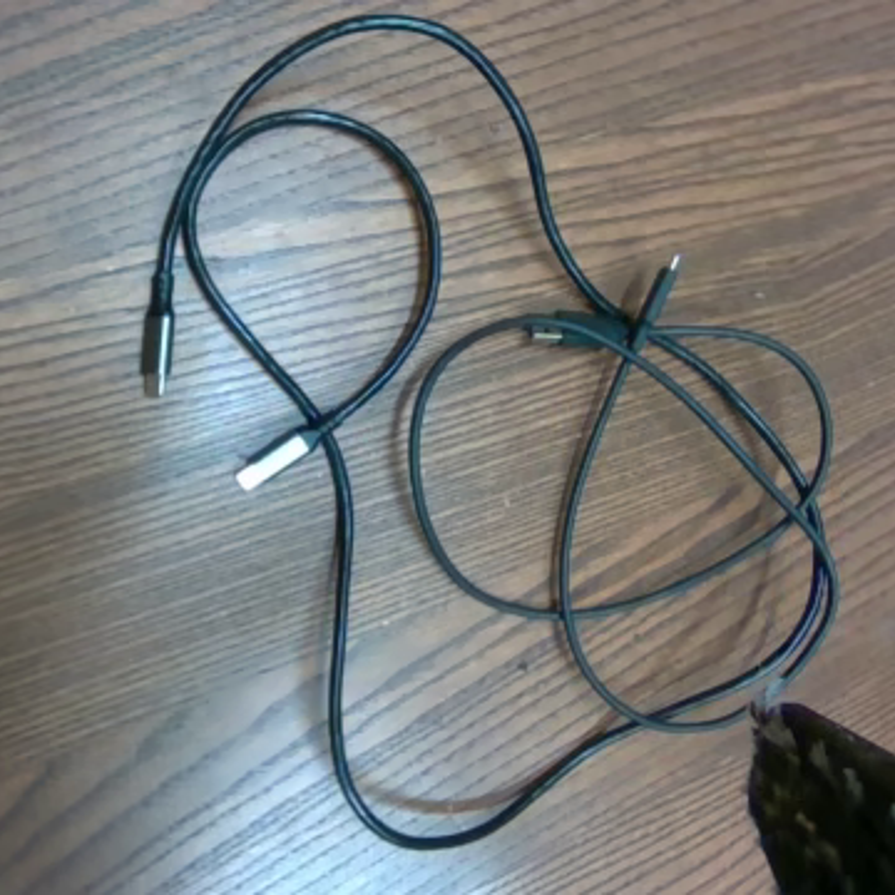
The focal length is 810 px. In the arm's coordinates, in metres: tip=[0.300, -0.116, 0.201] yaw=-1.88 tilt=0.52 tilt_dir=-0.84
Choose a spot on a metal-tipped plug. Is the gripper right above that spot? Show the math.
Metal-tipped plug: pixel (294, 446)
Where the gripper would land: (208, 528)
Gap right in the picture ≈ 0.030 m
Gap up in the picture ≈ 0.031 m
Picture right, in the arm's axes = (cos(yaw), sin(yaw)) = (cos(-1.88), sin(-1.88)) = (-0.304, -0.953)
Picture up, in the arm's axes = (-sin(yaw), cos(yaw)) = (0.953, -0.304)
Move = gap right · picture right + gap up · picture up = 0.030 · (-0.304, -0.953) + 0.031 · (0.953, -0.304) = (0.020, -0.038) m
Goal = tip + move = (0.300, -0.116) + (0.020, -0.038) = (0.320, -0.154) m
Distance to move = √(0.020² + (-0.038)²) = 0.043 m
Lined up (within 0.02 m)? 0.043 ≥ 0.02, so no
